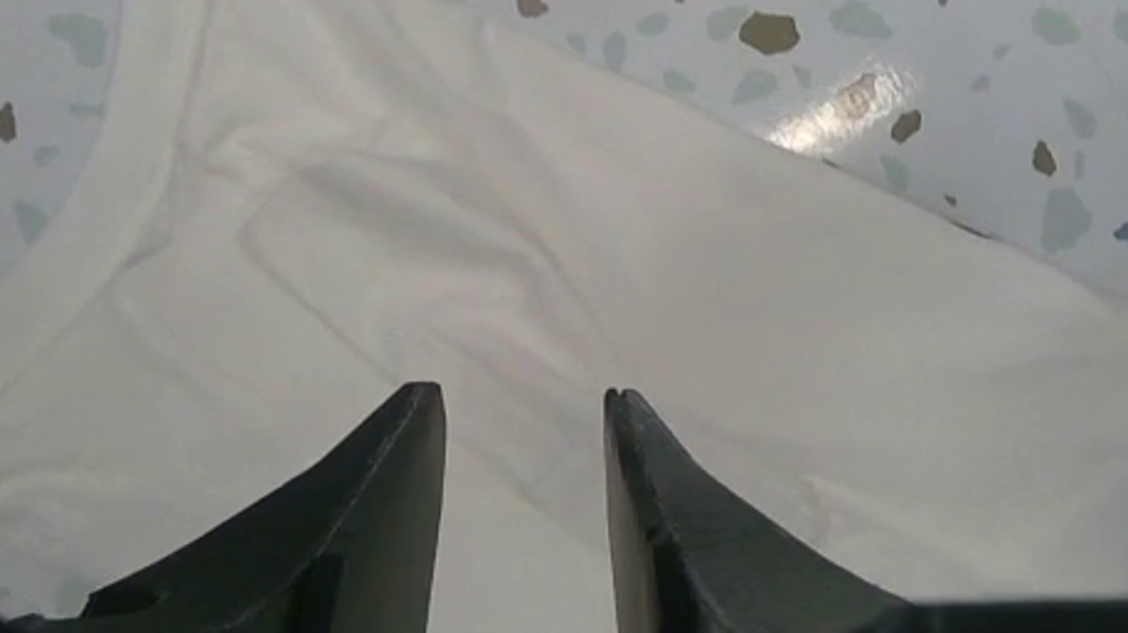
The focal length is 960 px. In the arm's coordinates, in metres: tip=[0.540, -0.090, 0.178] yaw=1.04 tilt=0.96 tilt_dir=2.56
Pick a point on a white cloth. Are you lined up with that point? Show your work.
White cloth: at (353, 190)
Where the gripper would land if lowered vertically: (511, 385)
Gap right in the picture ≈ -0.053 m
Gap up in the picture ≈ 0.064 m
Picture right, in the arm's axes = (cos(yaw), sin(yaw)) = (cos(1.04), sin(1.04)) = (0.506, 0.862)
Picture up, in the arm's axes = (-sin(yaw), cos(yaw)) = (-0.862, 0.506)
Move = gap right × picture right + gap up × picture up = -0.053 × (0.506, 0.862) + 0.064 × (-0.862, 0.506) = (-0.082, -0.013) m
Goal = tip + move = (0.540, -0.090) + (-0.082, -0.013) = (0.458, -0.103) m
Length of the move = √((-0.082)² + (-0.013)²) = 0.083 m
Lined up (within 0.02 m)? 0.083 ≥ 0.02, so no
